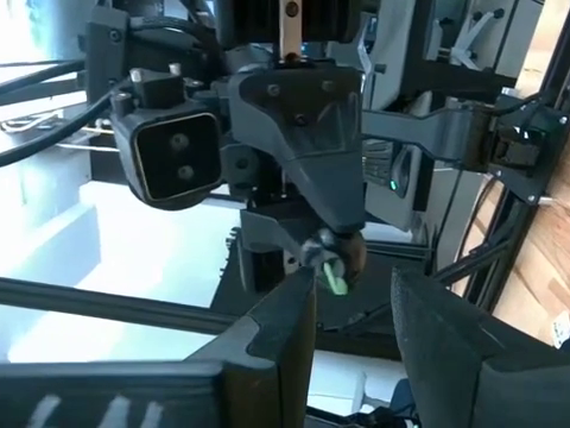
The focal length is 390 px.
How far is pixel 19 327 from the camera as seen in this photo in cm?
301.6

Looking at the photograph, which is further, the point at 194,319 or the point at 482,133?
the point at 194,319

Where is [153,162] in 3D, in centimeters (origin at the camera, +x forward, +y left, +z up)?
(19.9, 6.5, 2.6)

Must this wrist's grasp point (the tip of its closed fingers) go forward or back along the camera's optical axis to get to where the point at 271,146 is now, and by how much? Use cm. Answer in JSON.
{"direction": "forward", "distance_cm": 5.6}

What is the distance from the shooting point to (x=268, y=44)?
7.55 inches

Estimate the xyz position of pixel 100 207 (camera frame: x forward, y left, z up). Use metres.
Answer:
(3.747, 1.703, 0.061)

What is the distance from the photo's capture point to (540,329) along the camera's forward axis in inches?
18.60

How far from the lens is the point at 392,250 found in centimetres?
337.9

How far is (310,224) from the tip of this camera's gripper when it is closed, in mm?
84

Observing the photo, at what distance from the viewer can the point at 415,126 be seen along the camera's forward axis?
0.52m

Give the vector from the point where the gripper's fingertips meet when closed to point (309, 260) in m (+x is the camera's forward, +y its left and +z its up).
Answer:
(0.031, 0.012, 0.002)

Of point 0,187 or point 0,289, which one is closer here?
point 0,289

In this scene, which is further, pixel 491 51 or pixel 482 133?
pixel 491 51

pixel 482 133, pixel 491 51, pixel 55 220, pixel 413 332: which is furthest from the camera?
pixel 55 220

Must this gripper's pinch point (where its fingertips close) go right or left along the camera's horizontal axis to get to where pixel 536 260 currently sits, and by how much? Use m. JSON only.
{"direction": "right", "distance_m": 0.330}

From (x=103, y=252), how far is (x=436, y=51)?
3.46 m

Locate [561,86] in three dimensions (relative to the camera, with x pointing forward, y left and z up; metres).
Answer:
(0.483, -0.372, 0.173)

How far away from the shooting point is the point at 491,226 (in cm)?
60.3

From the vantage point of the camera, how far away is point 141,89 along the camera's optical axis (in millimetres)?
200

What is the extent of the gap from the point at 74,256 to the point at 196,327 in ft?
10.87

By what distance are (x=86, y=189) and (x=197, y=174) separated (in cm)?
397.3

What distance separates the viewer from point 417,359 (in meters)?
0.08

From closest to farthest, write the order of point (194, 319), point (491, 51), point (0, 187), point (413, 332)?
point (413, 332) → point (194, 319) → point (491, 51) → point (0, 187)

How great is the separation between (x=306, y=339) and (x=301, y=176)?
0.08 metres

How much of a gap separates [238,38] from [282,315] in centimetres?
16.1

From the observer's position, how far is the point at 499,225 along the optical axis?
1.912ft

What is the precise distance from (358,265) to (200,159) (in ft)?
0.38
